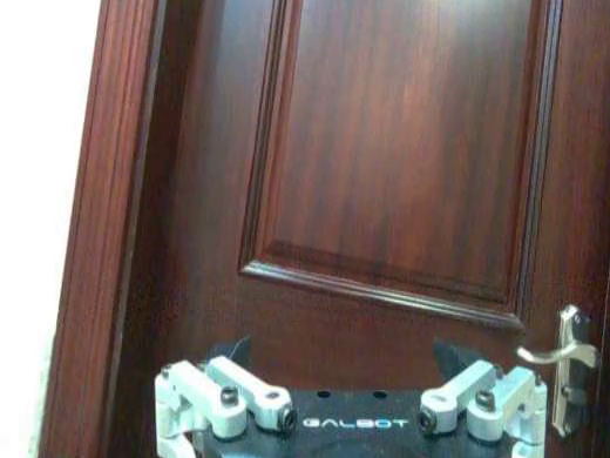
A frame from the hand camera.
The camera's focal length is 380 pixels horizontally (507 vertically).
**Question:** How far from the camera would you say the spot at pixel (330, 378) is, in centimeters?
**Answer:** 56.8 cm.

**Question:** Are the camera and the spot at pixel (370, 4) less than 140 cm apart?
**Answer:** Yes.

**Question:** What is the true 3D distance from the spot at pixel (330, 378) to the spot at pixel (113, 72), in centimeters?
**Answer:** 42.5 cm.

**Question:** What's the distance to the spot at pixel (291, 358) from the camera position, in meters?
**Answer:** 0.571 m.

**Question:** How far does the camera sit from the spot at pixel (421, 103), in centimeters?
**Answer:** 57.8 cm.

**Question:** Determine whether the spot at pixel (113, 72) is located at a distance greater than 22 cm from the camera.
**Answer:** Yes.

